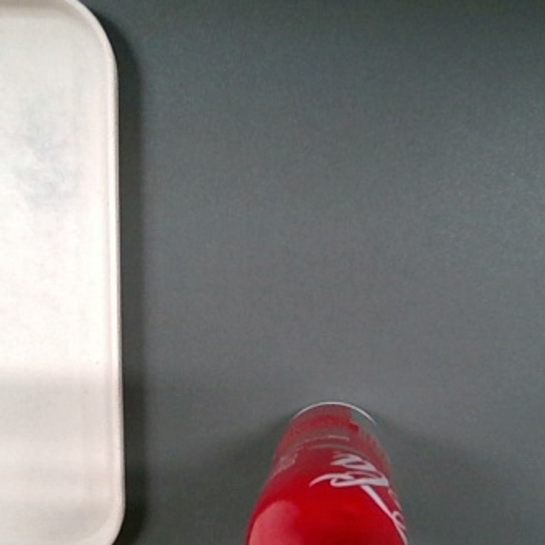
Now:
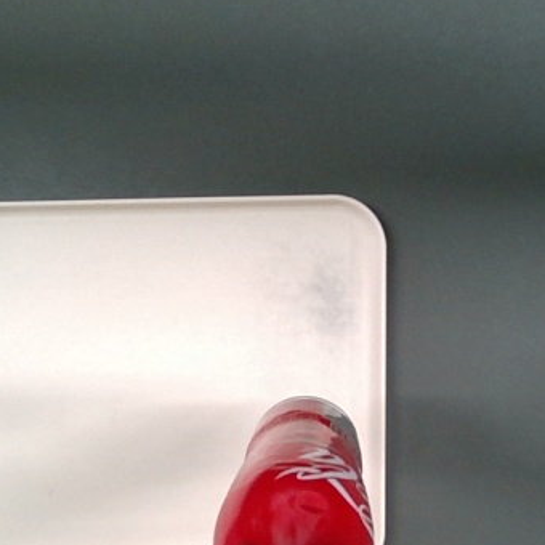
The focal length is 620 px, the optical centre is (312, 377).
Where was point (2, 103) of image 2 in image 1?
out of view
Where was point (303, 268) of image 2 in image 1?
[5, 107]
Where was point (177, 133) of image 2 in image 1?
out of view
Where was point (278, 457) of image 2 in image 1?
moved
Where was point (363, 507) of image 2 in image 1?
moved
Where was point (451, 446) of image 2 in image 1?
[227, 385]
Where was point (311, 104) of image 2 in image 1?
out of view
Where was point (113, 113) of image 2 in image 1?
out of view
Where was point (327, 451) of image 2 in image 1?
moved
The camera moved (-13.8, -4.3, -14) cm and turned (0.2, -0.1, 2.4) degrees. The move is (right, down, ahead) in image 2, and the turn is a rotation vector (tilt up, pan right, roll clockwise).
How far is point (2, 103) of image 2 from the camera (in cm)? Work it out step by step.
Match in image 1: out of view, so can't triangulate
Depth by eye ≈ 40.8 cm
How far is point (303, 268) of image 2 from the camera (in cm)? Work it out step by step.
Match in image 1: (5, 107)
Lens distortion: small
Without the rotation = (5, 107) rotated by (-0.2, 0.1, -2.4) degrees = (-4, 123)
Parallax in x = -4 - 303 = -307 px
Pixels from centre = -4 - 312 = -316 px
Depth = (focal length * move right - pixels from centre * move ahead) / parallax = (620 * (-13.8) - (-316) * (-14)) / (-307) = (-8556 - 4424) / (-307) = -12980 / (-307) = 42.3 cm
